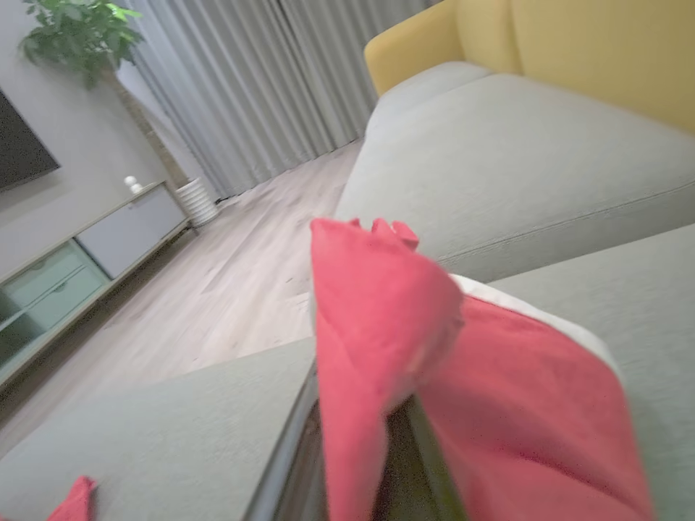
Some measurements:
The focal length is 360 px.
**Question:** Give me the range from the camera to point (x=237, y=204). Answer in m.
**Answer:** 3.39 m.

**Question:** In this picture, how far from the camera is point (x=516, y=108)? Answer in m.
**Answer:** 0.73 m.

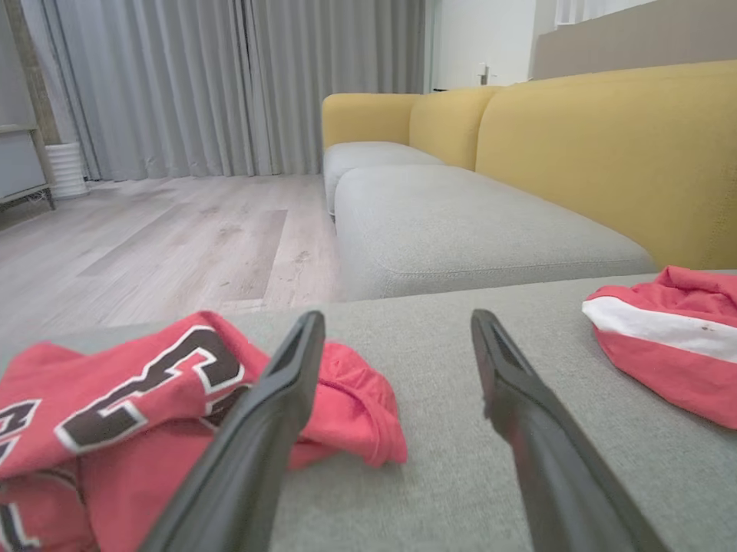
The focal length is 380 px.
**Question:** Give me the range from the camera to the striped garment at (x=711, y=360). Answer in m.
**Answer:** 0.23 m.

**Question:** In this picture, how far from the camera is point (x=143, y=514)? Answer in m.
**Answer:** 0.16 m.

